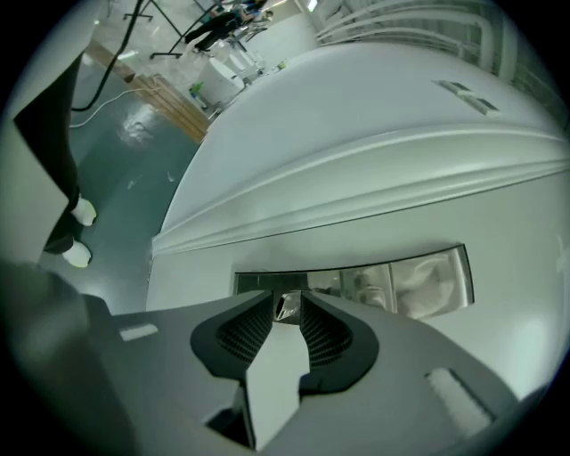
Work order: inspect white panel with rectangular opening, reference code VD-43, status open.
> How far away does the spot seen at x=401, y=280 sit from the point where this was shot, in metres?
0.102
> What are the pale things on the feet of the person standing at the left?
Shoes
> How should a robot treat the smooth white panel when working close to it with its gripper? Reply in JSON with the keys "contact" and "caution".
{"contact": "approach slowly and touch it only lightly", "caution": "avoid scratching the smooth surface with the jaws"}
> Given 0.084 m, is point x=349, y=151 nearer the camera than that?
no
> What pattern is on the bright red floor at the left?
The floor at the left is not bright red; it is a dark blue-green.
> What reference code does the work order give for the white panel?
VD-43
